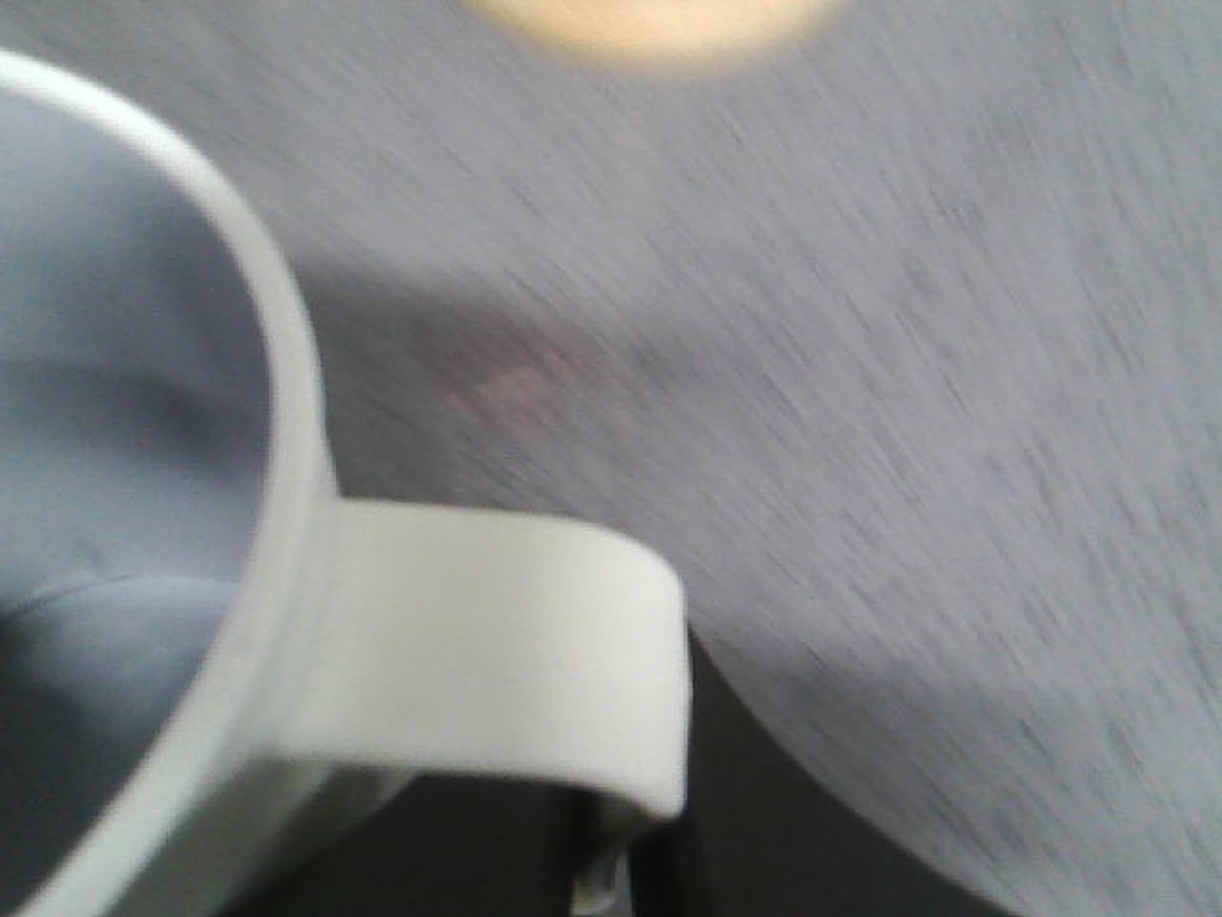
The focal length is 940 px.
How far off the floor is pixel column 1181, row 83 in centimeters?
roughly 0.0 cm
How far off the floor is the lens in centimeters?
roughly 17.7 cm
